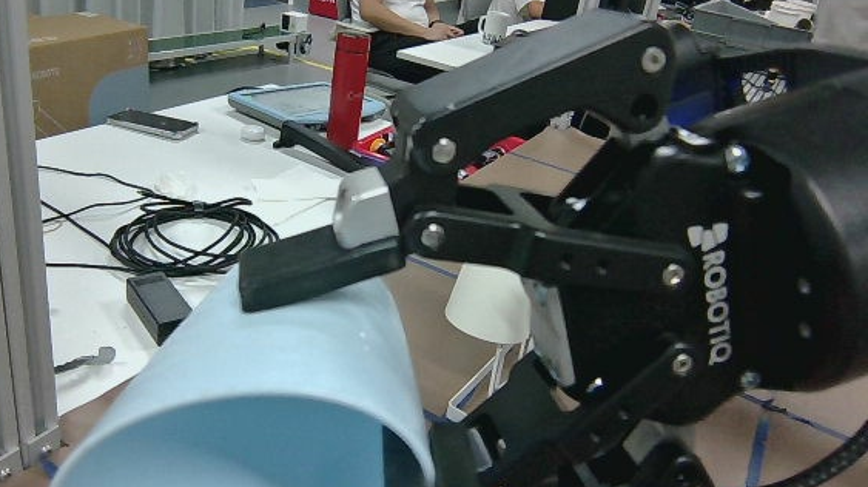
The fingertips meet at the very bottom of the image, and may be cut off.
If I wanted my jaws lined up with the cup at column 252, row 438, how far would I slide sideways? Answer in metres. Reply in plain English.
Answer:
The TCP must translate sideways to align with the cup at column 252, row 438, by 0.045 m to the left.
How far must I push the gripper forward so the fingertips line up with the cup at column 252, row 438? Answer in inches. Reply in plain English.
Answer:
The forward offset of the cup at column 252, row 438 from the gripper's fingertips along the gripper's axis is 1.0 in.
